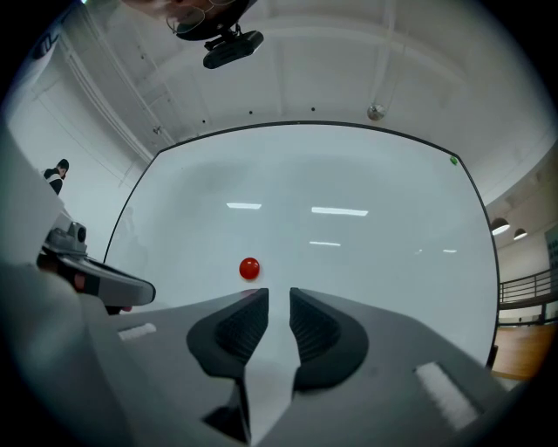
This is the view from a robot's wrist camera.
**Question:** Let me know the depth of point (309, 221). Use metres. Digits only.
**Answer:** 0.187

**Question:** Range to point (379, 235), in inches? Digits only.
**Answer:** 6.3

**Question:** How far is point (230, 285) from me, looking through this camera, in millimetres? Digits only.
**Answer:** 166

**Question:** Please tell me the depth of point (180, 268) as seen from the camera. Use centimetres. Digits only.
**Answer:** 18.8

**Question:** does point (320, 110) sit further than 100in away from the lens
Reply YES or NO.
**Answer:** NO

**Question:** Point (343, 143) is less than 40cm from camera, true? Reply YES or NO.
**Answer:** YES

